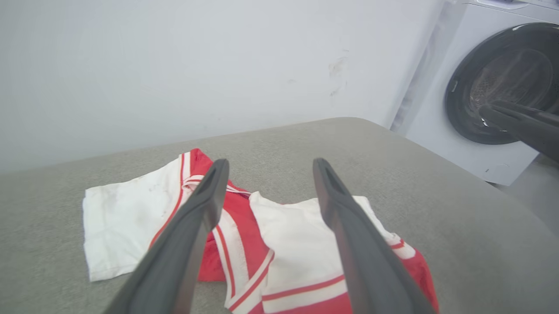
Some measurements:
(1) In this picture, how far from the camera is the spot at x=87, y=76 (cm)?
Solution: approx. 40.1 cm
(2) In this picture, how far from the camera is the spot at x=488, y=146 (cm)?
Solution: approx. 100.7 cm
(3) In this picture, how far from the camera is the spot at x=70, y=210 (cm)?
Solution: approx. 23.8 cm
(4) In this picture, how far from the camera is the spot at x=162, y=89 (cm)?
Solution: approx. 48.4 cm
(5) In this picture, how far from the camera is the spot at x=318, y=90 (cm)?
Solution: approx. 73.9 cm
